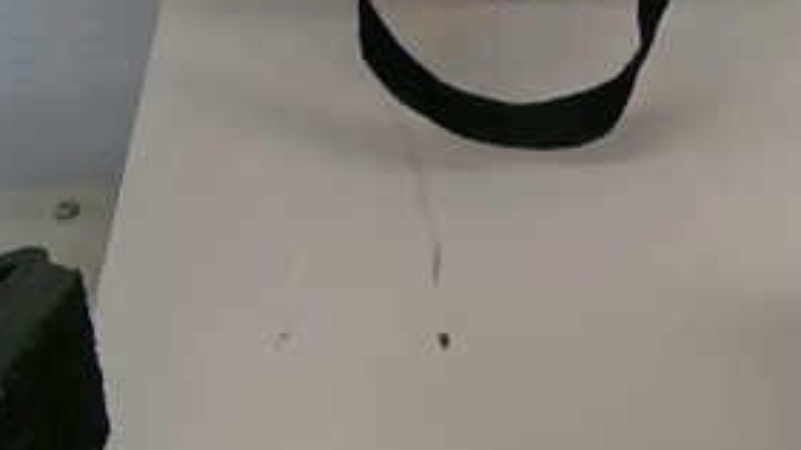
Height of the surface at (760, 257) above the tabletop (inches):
0.0
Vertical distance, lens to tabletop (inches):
13.4
